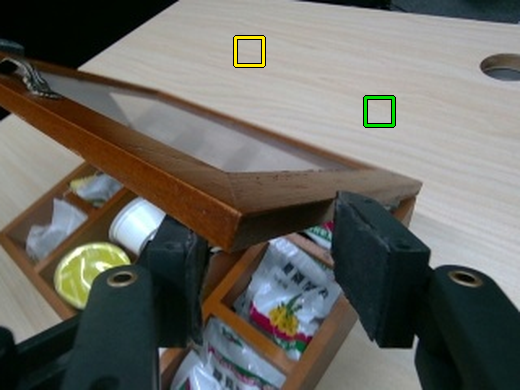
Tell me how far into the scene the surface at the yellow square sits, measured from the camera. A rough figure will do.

0.49 meters

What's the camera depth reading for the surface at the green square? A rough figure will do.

0.36 meters

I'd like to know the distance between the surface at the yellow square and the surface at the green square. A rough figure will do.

0.21 meters

